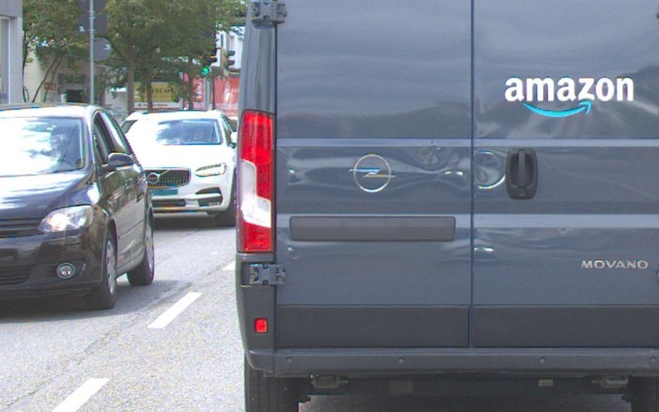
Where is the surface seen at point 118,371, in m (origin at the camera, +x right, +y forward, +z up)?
(-1.21, 14.59, -0.94)

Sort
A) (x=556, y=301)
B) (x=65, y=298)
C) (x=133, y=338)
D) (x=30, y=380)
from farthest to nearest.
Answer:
(x=65, y=298) → (x=133, y=338) → (x=30, y=380) → (x=556, y=301)

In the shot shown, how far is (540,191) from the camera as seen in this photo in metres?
10.4

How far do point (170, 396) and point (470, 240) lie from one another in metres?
3.50

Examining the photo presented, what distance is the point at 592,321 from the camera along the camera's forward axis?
34.3 feet

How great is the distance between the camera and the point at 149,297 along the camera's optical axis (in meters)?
20.1

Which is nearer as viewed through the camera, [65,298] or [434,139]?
[434,139]

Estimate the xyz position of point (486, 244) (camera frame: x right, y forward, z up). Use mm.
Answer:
(654, 10435, -159)

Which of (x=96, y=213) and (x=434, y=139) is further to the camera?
(x=96, y=213)

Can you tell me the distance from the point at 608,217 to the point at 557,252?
10.2 inches

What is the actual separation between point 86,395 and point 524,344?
3725 millimetres

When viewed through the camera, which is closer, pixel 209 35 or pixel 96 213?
pixel 96 213

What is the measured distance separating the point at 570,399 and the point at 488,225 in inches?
47.9

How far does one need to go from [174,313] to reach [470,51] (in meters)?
8.45

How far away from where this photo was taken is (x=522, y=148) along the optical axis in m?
10.4

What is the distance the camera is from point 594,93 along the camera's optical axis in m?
10.4

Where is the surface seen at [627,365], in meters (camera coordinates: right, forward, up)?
(1.24, 10.44, -0.66)

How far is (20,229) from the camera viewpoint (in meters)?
18.3

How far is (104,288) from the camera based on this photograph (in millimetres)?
18545

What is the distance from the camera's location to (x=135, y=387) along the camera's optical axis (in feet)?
45.5

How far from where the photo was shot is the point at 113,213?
1880 cm

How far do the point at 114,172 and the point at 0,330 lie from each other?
1.92m

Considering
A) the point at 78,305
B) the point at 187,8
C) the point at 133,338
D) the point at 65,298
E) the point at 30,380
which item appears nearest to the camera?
the point at 30,380
